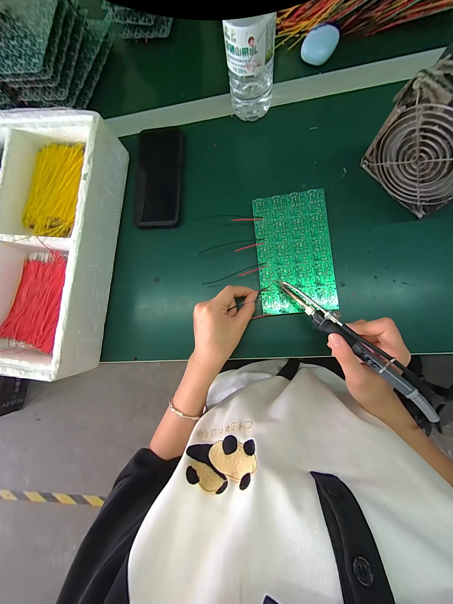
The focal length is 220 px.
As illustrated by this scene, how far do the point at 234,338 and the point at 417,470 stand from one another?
0.678ft

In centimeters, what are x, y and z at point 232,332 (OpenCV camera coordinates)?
(0.8, 3.9, 27.9)

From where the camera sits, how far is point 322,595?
0.127 meters

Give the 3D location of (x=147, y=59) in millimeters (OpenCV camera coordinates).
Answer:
(-174, -533, 473)

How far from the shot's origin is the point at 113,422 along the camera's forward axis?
117.7cm

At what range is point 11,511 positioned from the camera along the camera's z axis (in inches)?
51.86

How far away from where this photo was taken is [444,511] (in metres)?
0.157

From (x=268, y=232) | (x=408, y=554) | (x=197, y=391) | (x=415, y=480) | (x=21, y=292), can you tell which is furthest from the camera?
(x=21, y=292)

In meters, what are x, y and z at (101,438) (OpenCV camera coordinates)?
(-0.677, 0.738, 1.164)

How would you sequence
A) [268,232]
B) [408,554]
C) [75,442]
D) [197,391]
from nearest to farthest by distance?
[408,554], [197,391], [268,232], [75,442]

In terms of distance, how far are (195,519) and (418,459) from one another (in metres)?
0.207

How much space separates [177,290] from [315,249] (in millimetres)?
218

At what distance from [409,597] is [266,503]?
0.084m

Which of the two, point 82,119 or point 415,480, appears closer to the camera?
point 415,480

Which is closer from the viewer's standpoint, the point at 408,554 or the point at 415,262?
the point at 408,554

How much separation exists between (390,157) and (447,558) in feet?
1.235

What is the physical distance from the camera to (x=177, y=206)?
0.348m

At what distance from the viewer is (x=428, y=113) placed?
215 millimetres

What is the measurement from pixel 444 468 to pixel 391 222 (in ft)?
1.038

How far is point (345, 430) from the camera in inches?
8.72

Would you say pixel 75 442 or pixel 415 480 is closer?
pixel 415 480

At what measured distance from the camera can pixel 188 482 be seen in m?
0.189

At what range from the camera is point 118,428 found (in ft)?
3.854
